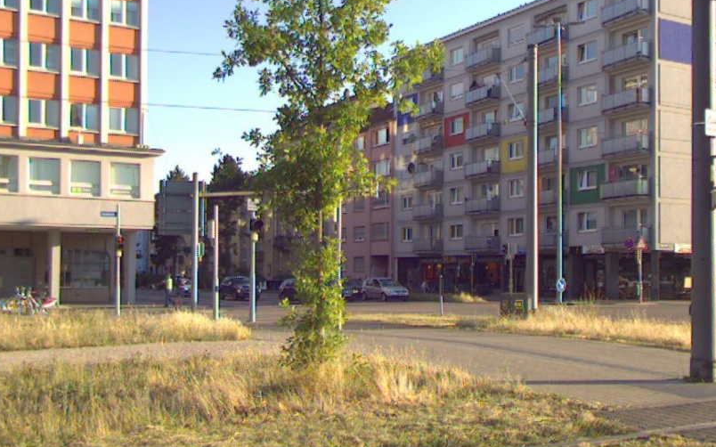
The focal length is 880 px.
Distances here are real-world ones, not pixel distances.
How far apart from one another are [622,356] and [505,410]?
210 inches

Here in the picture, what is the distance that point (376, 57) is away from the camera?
33.1 feet

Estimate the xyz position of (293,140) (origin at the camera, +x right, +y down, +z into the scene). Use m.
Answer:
(-0.76, -0.93, 10.32)

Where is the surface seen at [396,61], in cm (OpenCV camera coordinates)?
(46, -184, 1050)

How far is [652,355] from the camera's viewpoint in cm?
1381

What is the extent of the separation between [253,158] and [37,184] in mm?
37476

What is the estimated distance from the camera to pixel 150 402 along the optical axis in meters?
8.99

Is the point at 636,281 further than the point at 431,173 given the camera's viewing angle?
No

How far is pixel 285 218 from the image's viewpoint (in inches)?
404

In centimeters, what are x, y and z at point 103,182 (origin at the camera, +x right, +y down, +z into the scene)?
(-1346, -205, 4643)

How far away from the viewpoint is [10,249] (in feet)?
165

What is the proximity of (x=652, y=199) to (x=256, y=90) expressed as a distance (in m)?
49.1

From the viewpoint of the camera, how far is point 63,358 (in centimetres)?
1237

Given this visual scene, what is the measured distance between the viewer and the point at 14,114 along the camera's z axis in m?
44.7

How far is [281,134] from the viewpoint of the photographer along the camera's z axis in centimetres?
1028

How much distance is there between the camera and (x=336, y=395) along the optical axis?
950 cm

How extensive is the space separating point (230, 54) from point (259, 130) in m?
0.89

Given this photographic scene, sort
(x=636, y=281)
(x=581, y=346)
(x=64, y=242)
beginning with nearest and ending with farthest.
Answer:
1. (x=581, y=346)
2. (x=64, y=242)
3. (x=636, y=281)

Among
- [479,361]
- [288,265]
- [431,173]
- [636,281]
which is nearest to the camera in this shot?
[288,265]

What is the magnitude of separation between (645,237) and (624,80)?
34.0ft

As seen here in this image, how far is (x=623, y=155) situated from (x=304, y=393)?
51893mm

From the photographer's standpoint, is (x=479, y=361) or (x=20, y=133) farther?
(x=20, y=133)

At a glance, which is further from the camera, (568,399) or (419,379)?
(419,379)
